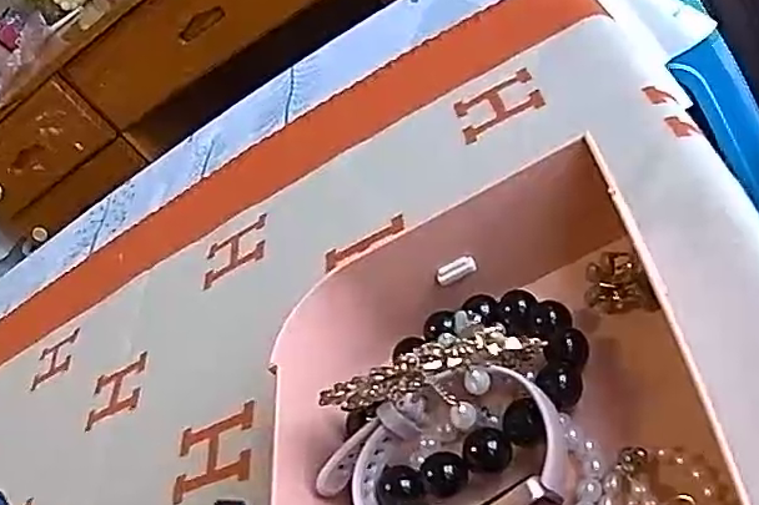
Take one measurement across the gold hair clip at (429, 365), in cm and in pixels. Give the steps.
Real size ≈ 7.1 cm
Opposite edges: (322, 391), (539, 340)
Size in the image = √((539 − 322)² + (391 − 340)²) = 223 px
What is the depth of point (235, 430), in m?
0.343
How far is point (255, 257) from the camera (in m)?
0.430
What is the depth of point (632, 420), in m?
0.216
